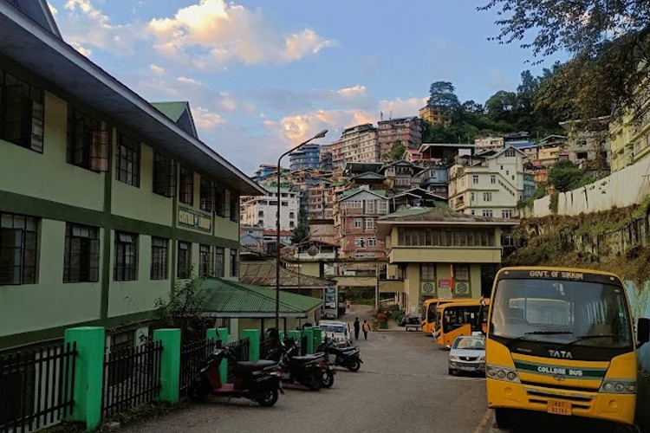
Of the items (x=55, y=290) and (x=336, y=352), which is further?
(x=336, y=352)

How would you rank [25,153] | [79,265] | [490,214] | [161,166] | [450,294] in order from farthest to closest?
[490,214] > [450,294] > [161,166] > [79,265] > [25,153]

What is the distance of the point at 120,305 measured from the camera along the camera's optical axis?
15.1 metres

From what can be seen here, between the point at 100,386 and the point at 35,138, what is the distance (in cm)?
606

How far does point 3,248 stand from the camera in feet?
34.5

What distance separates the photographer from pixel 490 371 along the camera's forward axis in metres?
8.38

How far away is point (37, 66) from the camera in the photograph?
11.0m

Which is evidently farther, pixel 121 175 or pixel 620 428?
pixel 121 175

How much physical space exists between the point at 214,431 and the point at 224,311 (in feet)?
34.1

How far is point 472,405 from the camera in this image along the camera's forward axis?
38.0ft

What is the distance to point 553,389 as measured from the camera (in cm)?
791

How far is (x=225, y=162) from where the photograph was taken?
2075 cm

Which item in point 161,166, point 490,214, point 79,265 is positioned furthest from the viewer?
point 490,214

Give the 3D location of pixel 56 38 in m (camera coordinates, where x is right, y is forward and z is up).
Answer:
(-4.96, 10.12, 3.29)

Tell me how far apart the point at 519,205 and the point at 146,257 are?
145ft

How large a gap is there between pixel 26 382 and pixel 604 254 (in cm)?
2780

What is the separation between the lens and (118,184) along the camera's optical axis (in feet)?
49.1

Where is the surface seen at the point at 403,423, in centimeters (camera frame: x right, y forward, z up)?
(132, 918, -348)

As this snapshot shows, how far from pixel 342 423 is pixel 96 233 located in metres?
8.42

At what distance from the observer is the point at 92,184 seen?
13641 mm

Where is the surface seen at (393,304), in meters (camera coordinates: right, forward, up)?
(7.10, 57.12, -9.18)

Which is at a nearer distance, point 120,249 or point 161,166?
point 120,249

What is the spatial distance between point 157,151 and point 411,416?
11879 millimetres
